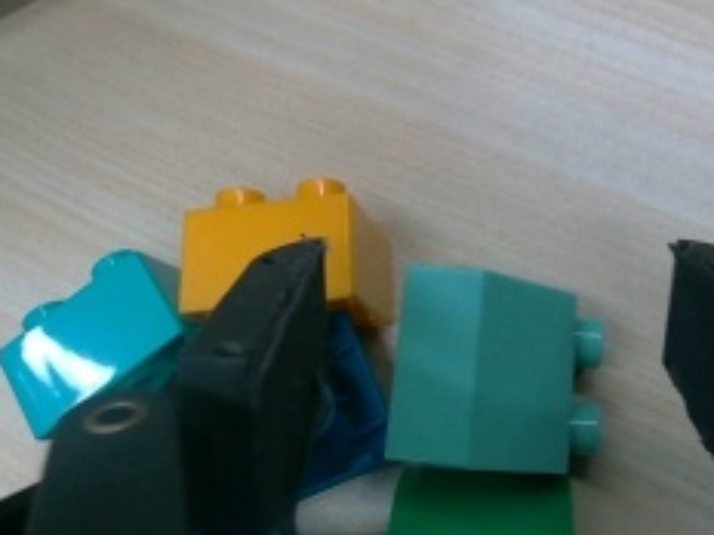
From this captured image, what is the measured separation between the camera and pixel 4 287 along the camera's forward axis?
0.558 feet

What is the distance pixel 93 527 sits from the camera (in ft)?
0.182

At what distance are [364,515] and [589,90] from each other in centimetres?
10.2

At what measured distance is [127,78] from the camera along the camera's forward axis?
17.6cm

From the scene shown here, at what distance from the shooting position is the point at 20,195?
0.576 feet

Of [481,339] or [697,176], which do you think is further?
[697,176]

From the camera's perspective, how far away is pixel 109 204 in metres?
0.168

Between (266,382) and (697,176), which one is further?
(697,176)

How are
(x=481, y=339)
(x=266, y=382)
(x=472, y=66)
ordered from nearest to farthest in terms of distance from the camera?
(x=266, y=382) → (x=481, y=339) → (x=472, y=66)

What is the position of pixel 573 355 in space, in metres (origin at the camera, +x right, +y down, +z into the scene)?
(0.040, 0.016, 0.121)

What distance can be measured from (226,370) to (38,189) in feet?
0.419

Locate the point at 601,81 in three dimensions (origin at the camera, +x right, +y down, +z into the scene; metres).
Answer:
(0.055, -0.042, 0.143)

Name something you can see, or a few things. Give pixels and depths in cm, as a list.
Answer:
- pale green brick (484,370): 10.6 cm
- blue brick (349,407): 13.3 cm

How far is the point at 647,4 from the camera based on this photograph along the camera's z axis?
144mm

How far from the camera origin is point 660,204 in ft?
0.437

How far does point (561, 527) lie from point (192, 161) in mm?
115

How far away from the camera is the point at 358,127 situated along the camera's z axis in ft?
0.511

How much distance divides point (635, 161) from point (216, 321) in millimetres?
100
